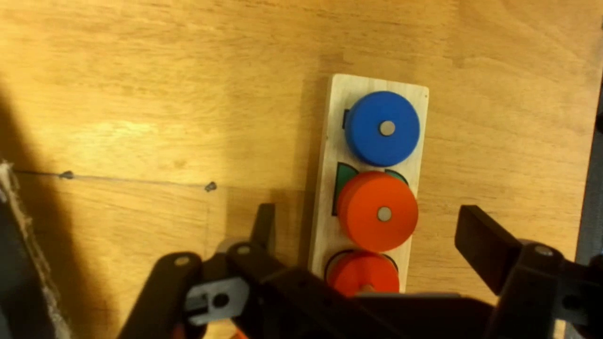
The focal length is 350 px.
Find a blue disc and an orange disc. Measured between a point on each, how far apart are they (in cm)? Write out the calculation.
Blue disc: pixel (382, 149), depth ≈ 15.6 cm
Orange disc: pixel (378, 208), depth ≈ 15.3 cm
Offset in the image plane ≈ 2.6 cm
Depth offset = 15.6 - 15.3 = 0.3 cm
Distance = √(offset in the image plane² + depth offset²) = √(2.6² + 0.3²) = 2.6 cm
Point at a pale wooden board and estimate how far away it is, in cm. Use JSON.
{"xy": [350, 86], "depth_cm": 16.6}
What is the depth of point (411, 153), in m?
0.17
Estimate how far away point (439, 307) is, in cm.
9.2
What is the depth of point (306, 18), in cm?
18.0
